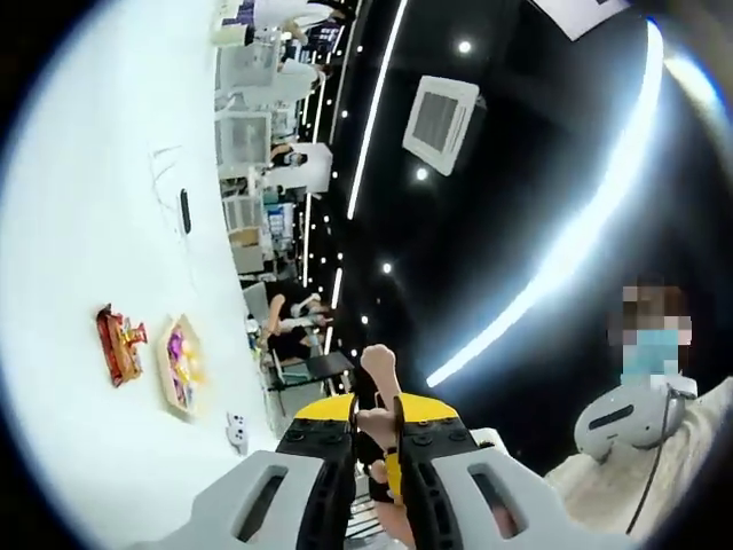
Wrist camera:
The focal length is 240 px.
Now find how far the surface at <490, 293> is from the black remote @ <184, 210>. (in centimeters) About 236.7 cm.
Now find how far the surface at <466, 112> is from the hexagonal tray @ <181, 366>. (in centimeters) About 234.8 cm.
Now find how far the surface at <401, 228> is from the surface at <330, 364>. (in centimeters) About 203.4 cm.
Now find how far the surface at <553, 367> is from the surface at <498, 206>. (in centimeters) About 152.4 cm.
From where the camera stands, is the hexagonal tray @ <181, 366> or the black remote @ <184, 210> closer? The hexagonal tray.
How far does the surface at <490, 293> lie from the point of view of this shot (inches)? About 84.8 in.
